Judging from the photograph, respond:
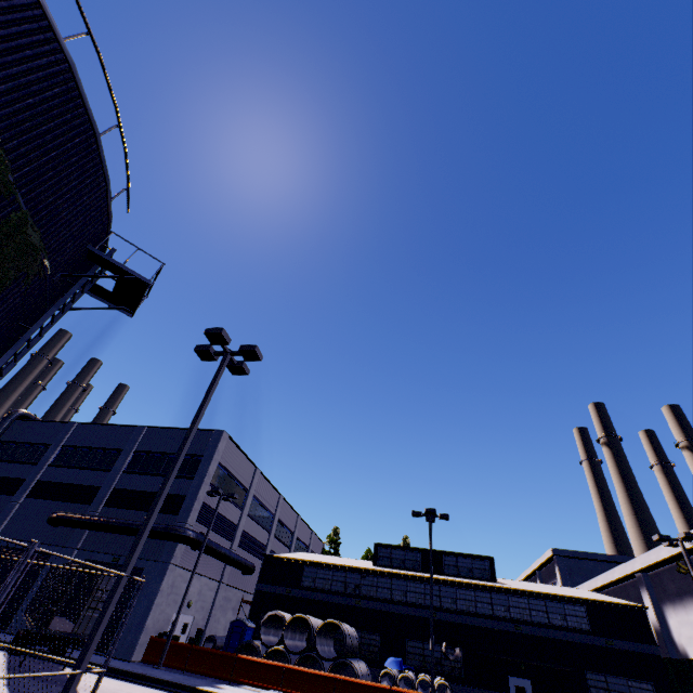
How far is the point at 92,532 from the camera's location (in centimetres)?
2628

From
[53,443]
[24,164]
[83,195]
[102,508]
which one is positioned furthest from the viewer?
[53,443]

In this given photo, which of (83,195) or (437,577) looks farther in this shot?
(437,577)

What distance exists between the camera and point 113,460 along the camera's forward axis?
30406mm

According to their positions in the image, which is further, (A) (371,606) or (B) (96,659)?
(A) (371,606)

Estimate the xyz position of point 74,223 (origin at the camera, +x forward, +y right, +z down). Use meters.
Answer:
(9.89, -7.77, -3.51)

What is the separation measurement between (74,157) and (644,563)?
130ft

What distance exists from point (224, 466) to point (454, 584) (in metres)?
21.5

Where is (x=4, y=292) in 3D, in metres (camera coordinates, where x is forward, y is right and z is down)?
(8.44, -8.32, -1.31)

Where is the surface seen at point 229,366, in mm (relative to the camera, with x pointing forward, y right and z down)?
(13031, -4418, 753)

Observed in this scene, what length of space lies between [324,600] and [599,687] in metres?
19.7

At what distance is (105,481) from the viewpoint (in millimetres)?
28781

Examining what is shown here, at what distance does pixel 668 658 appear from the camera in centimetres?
2384

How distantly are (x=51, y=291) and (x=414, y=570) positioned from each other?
34.2 metres

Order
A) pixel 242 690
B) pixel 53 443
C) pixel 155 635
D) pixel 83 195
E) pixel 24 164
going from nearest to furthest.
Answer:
pixel 24 164
pixel 83 195
pixel 242 690
pixel 155 635
pixel 53 443

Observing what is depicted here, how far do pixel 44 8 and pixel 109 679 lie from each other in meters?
24.5

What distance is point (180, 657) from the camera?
2080 cm

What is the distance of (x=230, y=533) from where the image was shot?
31297 millimetres

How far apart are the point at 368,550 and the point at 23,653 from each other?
55033mm

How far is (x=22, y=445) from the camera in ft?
109

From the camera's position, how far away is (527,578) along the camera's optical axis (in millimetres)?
57438

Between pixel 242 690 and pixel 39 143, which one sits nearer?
pixel 39 143

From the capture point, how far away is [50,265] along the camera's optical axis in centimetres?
966
